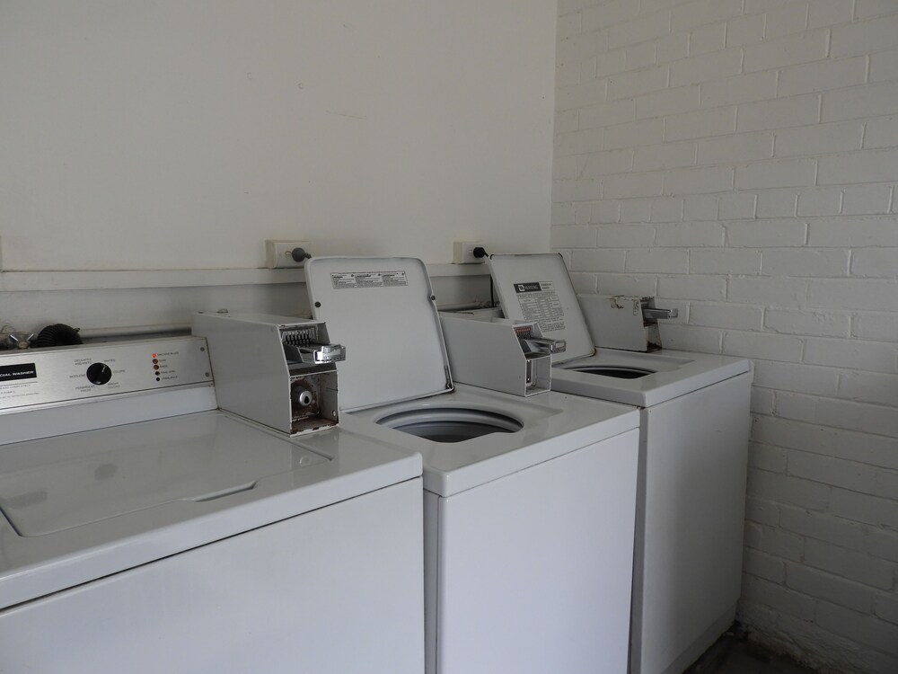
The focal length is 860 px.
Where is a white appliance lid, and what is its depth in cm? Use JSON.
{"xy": [381, 327], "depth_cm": 223.1}
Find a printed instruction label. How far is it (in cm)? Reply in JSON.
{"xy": [368, 279], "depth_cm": 224.9}
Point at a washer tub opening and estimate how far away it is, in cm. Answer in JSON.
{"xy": [451, 423], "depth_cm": 223.6}
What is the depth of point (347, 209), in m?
2.439
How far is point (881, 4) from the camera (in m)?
2.306
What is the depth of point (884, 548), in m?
2.417
